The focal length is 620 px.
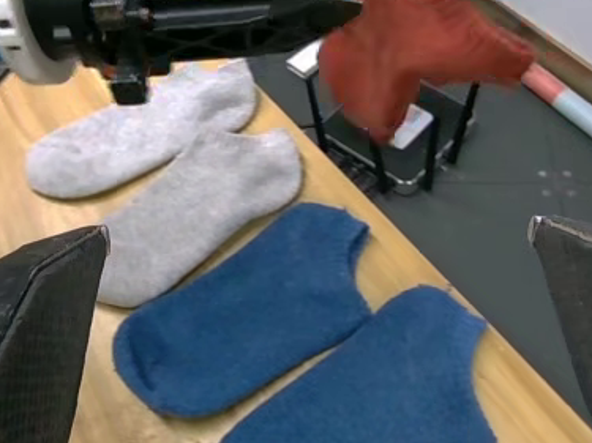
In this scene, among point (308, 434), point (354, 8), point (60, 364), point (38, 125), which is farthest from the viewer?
point (38, 125)

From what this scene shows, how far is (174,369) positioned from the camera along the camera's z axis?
1.159 feet

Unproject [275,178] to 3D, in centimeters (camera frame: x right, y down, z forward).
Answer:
(-1.4, -2.9, 41.9)

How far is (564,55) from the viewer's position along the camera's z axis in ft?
3.859

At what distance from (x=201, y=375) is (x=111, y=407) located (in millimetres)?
55

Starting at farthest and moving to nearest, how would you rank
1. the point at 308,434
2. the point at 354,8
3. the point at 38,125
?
1. the point at 38,125
2. the point at 308,434
3. the point at 354,8

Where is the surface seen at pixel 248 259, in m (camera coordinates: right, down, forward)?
(-0.030, 0.023, 0.391)

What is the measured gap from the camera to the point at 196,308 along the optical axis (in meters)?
0.373

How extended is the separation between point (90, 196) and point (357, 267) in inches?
7.65

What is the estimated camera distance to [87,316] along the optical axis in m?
0.096

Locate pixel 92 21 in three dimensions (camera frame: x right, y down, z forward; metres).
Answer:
(-0.070, -0.069, 0.206)

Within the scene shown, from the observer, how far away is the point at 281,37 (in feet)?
0.673

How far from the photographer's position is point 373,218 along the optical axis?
0.406 meters

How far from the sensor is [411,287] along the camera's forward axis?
0.370 m

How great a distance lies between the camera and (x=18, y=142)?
46.5 centimetres

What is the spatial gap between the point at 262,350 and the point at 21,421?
0.293m

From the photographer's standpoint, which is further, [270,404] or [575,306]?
[270,404]

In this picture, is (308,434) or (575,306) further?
(308,434)

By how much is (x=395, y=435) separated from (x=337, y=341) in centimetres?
5.9

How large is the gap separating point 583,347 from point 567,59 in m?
1.220

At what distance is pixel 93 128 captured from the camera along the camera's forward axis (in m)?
0.457

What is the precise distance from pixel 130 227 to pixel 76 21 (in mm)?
221

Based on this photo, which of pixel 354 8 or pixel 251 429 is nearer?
pixel 354 8
